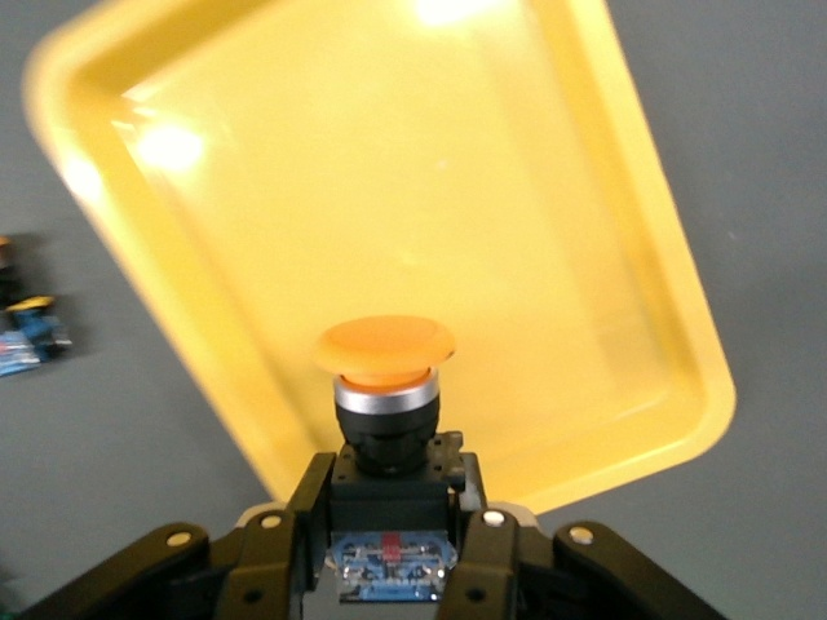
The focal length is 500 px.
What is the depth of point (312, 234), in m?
0.280
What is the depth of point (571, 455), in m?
0.298
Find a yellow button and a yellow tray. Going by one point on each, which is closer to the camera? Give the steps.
Yellow button: at (380, 354), depth ~ 13.6 cm
Yellow tray: at (291, 168), depth ~ 27.0 cm
Comparison: 13.6 < 27.0
Closer to the camera: yellow button
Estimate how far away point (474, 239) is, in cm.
27.5
